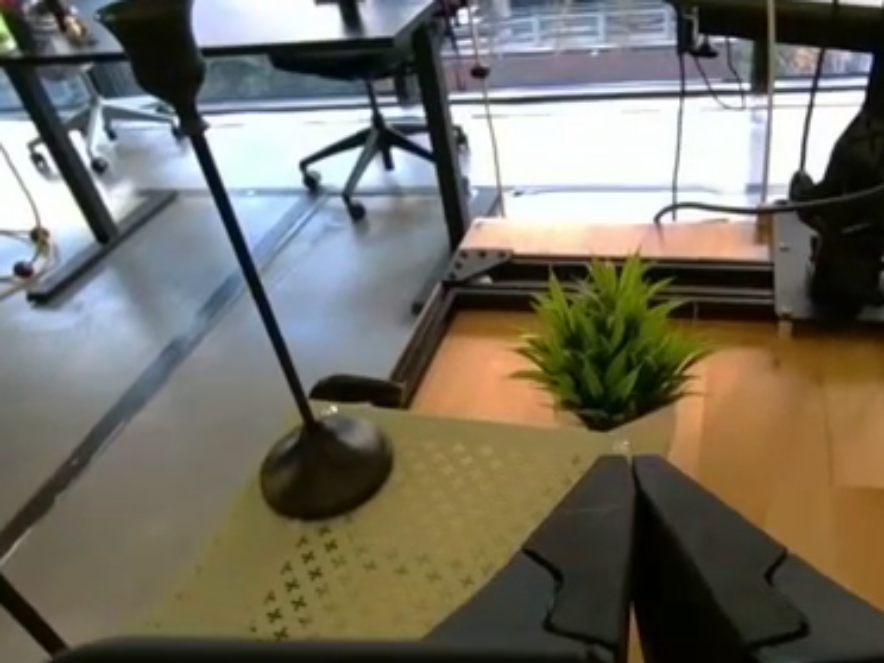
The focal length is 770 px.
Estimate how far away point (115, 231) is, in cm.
295.0
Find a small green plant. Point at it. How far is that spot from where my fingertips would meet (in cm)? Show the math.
Where the fingertips would meet: pixel (624, 489), depth ≈ 11.0 cm
Small green plant: pixel (611, 357), depth ≈ 48.7 cm
Ahead = object depth − fingertip depth = 48.7 − 11.0 = 37.7 cm
Right of the fingertips ≈ 2.7 cm
Down from the fingertips ≈ -1.8 cm
Straight-line distance = √(ahead² + right² + down²) = √(37.7² + 2.7² + (-1.8)²) = 37.8 cm
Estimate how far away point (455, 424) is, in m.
0.430
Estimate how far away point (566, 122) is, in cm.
332.9
